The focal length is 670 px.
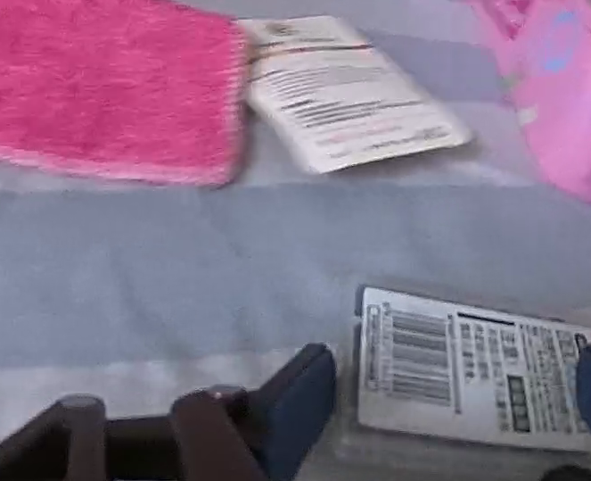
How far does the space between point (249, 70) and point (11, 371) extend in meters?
0.143

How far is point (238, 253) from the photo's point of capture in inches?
7.52

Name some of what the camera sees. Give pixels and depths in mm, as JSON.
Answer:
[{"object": "white paper card", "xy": [355, 90], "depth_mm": 241}, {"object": "pink fluffy cloth", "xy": [14, 61], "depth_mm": 214}, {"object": "barcode label", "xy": [466, 373], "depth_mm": 166}]

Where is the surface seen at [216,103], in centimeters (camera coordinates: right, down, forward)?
(-2.8, -4.6, 22.5)

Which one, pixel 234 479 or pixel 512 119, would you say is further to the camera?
pixel 512 119

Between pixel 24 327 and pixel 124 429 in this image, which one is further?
pixel 24 327

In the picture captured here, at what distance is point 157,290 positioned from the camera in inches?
6.92

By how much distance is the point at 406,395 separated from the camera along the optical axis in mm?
159

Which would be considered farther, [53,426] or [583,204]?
[583,204]

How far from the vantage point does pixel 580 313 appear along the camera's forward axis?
0.203m

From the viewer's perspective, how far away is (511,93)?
0.300 m

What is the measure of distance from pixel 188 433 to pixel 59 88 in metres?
0.158

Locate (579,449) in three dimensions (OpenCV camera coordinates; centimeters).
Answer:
(7.0, 5.5, 15.3)

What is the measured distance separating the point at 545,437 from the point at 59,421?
118 millimetres

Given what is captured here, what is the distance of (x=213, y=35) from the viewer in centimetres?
24.7

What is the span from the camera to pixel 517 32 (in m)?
0.304

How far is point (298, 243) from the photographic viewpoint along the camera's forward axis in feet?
0.656

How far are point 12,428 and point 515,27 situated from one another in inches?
11.13
